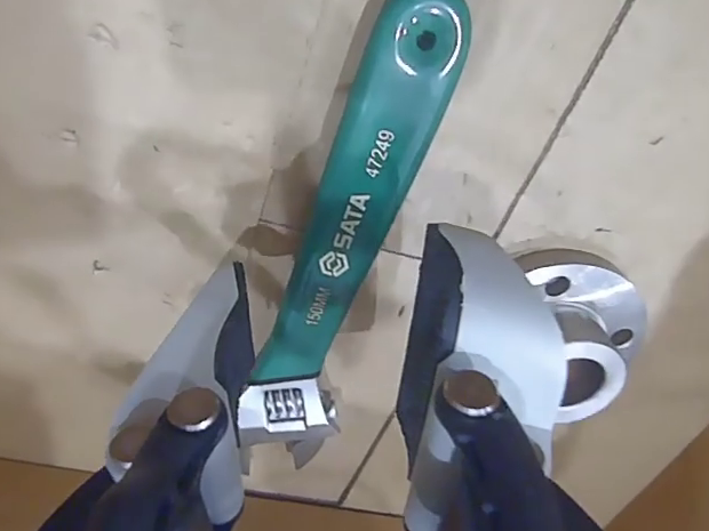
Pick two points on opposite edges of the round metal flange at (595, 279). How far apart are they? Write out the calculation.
Real size ≈ 1.5 cm
Opposite edges: (574, 307), (609, 261)
Size in pixels = sqrt((609 - 574)^2 + (307 - 261)^2) = 58 px
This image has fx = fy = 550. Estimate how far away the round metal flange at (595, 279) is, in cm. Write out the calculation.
Depth = focal length * real size / size in pixels = 550 * 1.5 / 58 = 14.2 cm
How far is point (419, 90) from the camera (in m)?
0.114
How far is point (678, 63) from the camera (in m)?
0.121
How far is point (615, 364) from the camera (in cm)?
14.2
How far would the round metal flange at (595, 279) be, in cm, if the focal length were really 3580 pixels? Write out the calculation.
Depth = focal length * real size / size in pixels = 3580 * 1.5 / 58 = 92.6 cm
